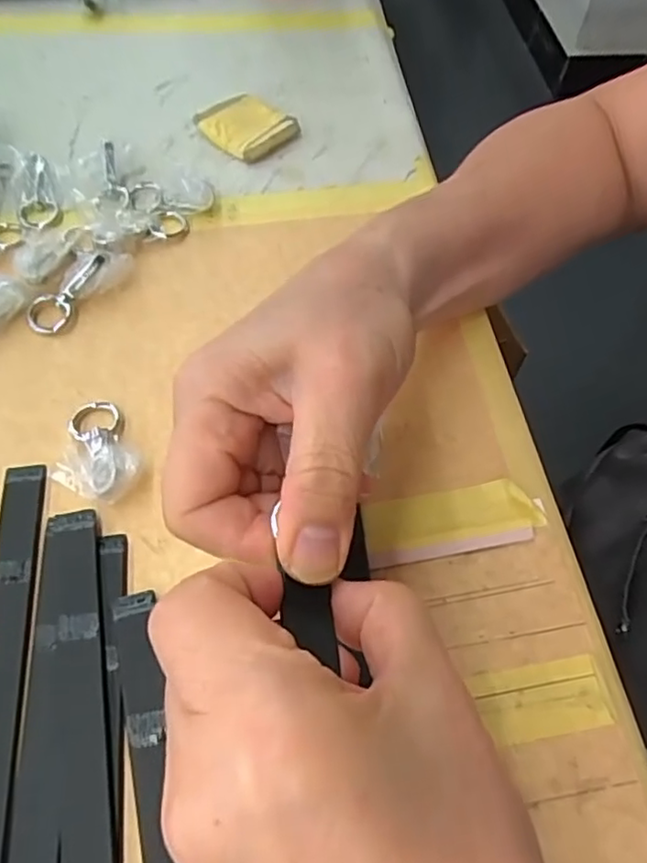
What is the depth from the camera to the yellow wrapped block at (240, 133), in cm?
38.3
